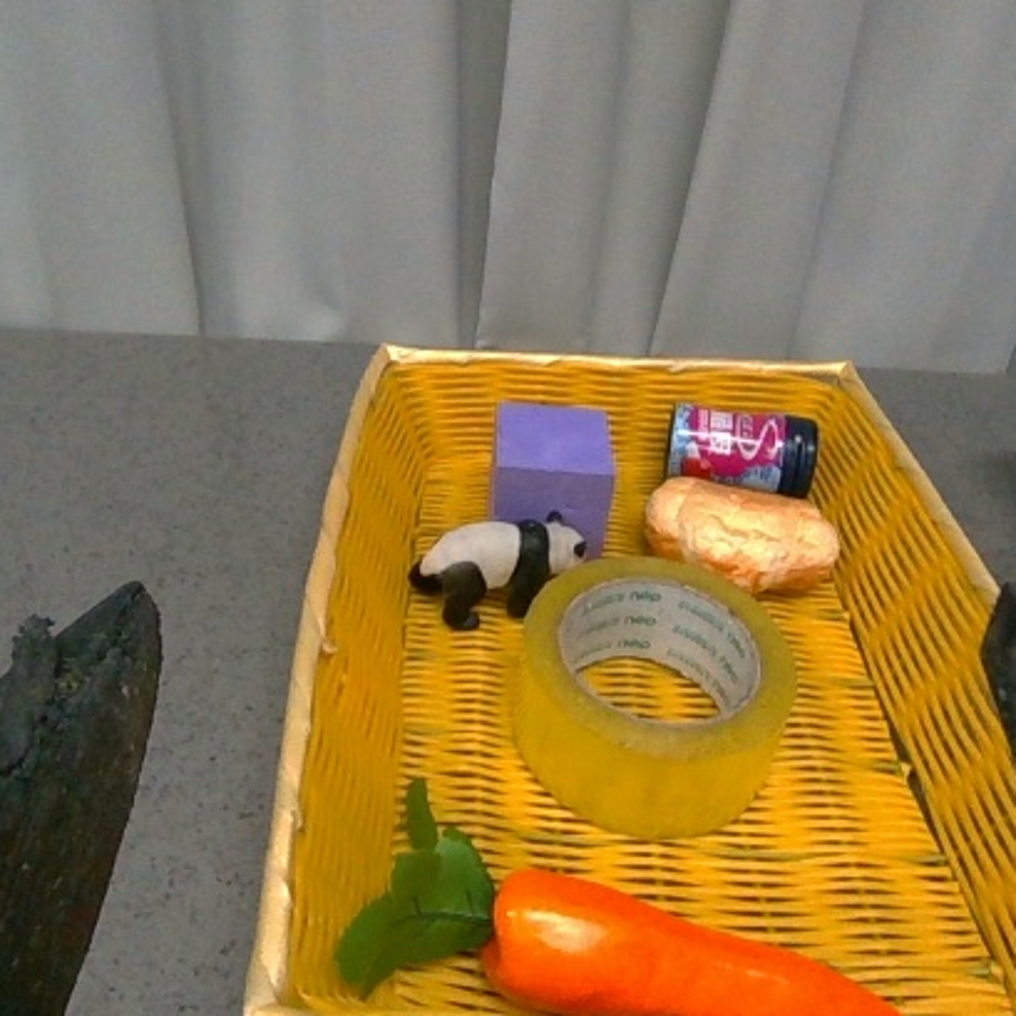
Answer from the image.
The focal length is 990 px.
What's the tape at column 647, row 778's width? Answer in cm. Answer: 10.5 centimeters
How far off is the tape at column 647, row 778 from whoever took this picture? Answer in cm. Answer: The camera is 36.9 centimeters from the tape at column 647, row 778.
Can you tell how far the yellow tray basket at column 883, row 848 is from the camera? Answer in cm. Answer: 39.1 centimeters from the camera.
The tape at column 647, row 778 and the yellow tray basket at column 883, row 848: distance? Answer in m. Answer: Around 0.107 meters, point to point.
